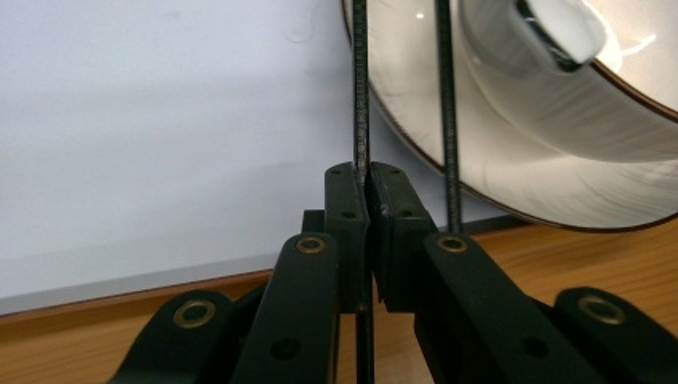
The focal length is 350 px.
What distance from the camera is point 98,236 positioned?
0.390 ft

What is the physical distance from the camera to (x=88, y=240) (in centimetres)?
11.8

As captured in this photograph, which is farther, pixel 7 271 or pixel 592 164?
pixel 592 164

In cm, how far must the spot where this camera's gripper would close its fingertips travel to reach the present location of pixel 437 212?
4.4

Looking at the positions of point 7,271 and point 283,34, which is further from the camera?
point 283,34

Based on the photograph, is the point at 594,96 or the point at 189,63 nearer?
the point at 594,96

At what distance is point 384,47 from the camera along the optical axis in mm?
144

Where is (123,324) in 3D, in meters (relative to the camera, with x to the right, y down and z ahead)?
(-0.068, 0.041, 0.109)

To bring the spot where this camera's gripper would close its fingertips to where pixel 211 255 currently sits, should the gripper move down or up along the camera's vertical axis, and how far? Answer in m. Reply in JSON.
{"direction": "down", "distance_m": 0.021}

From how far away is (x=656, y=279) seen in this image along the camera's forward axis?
150mm

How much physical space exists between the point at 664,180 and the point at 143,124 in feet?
0.675

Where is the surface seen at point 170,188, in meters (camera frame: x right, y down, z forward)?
(-0.062, -0.002, 0.127)

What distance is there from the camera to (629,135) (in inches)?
3.71

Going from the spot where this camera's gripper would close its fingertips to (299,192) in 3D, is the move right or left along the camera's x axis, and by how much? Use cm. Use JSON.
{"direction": "left", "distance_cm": 2.5}

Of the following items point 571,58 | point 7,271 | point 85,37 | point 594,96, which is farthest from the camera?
point 85,37

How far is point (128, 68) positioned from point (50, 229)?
0.216 ft

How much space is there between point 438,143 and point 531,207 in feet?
0.135

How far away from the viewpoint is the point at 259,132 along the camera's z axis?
13.9cm

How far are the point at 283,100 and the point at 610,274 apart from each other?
15.6cm

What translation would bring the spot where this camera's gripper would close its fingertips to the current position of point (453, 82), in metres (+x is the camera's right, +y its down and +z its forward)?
(0.028, -0.039, 0.004)

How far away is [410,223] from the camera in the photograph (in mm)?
76

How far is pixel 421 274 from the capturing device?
0.237 feet

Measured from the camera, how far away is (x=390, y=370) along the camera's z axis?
11.9cm

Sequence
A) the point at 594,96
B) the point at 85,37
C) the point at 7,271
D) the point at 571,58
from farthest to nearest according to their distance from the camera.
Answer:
the point at 85,37
the point at 7,271
the point at 594,96
the point at 571,58

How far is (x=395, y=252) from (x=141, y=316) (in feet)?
0.283

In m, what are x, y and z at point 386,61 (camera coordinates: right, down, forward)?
(0.019, -0.054, 0.142)

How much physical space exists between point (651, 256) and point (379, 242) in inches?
5.85
